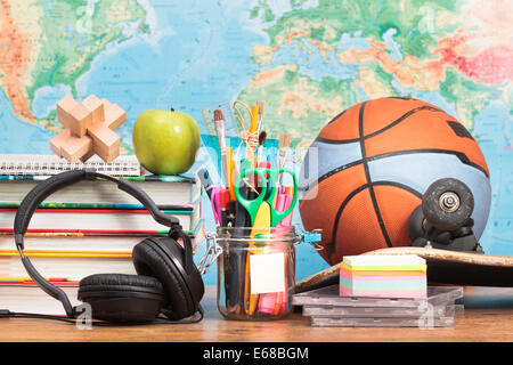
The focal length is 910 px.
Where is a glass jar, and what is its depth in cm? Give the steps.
Position in the image: (255, 272)
Endpoints: (250, 319), (261, 228)
Apparent size = sqrt((261 - 250)^2 + (319 - 228)^2) = 92 px
Physical size ≈ 9.3 cm
Depth = focal length * physical size / apparent size = 910 * 9.3 / 92 = 92.0 cm
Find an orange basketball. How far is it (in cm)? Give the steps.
Position in the image: (384, 172)
Endpoints: (300, 211), (469, 134)
Apparent size = sqrt((469 - 300)^2 + (211 - 134)^2) = 186 px
Physical size ≈ 22.2 cm
Depth = focal length * physical size / apparent size = 910 * 22.2 / 186 = 108.6 cm
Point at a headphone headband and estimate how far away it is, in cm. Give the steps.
Position in the image: (64, 183)
Endpoints: (16, 240), (146, 194)
Apparent size = sqrt((146 - 16)^2 + (240 - 194)^2) = 138 px
Physical size ≈ 13.9 cm
Depth = focal length * physical size / apparent size = 910 * 13.9 / 138 = 91.7 cm
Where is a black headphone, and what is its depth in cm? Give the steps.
Position in the image: (148, 257)
Endpoints: (21, 207), (201, 309)
Apparent size = sqrt((201 - 21)^2 + (309 - 207)^2) = 207 px
Physical size ≈ 20.1 cm
Depth = focal length * physical size / apparent size = 910 * 20.1 / 207 = 88.4 cm
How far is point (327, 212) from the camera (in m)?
1.083
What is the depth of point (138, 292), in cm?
86.6
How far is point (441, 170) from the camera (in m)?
1.072
